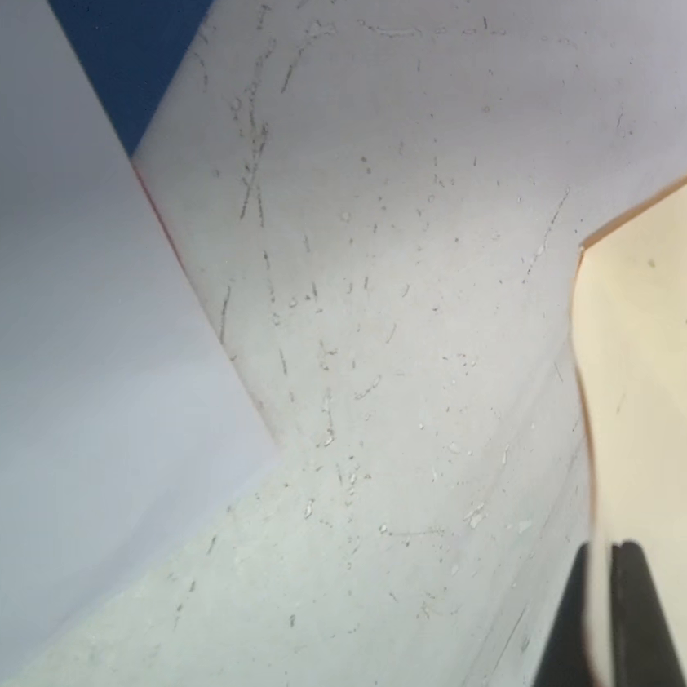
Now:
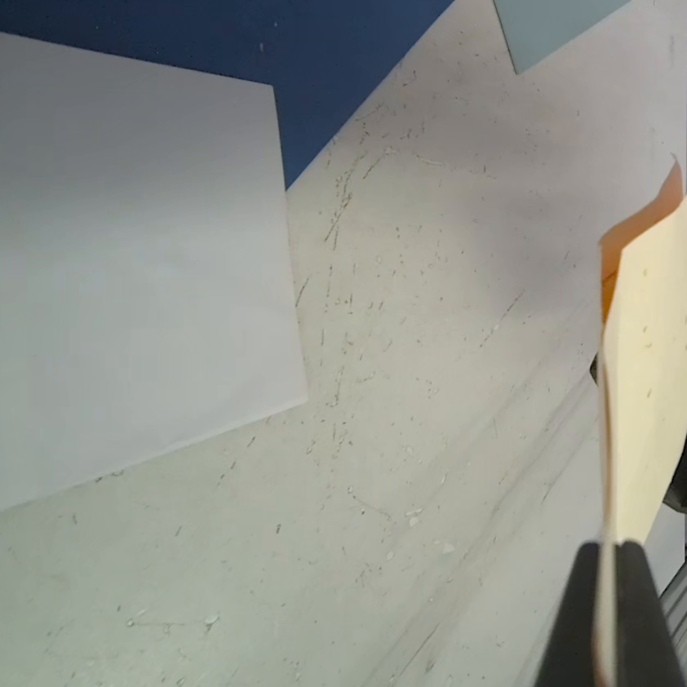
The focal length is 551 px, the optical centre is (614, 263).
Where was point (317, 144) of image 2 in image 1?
[171, 50]
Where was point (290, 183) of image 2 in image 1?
[136, 138]
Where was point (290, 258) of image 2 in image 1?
[186, 265]
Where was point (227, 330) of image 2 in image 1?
[102, 421]
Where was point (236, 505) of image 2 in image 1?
[216, 628]
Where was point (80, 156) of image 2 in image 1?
out of view
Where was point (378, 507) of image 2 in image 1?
[426, 529]
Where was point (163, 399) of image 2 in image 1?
[21, 567]
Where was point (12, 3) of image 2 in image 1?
out of view
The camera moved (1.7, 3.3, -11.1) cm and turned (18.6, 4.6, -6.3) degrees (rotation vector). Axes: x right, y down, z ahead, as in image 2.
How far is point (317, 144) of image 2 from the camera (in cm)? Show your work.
Match in image 1: (171, 50)
Lens distortion: small, but non-square pixels can throw off triangulation
Estimated depth ≈ 24.5 cm
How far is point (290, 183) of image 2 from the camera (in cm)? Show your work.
Match in image 1: (136, 138)
Lens distortion: small, but non-square pixels can throw off triangulation
Estimated depth ≈ 23.5 cm
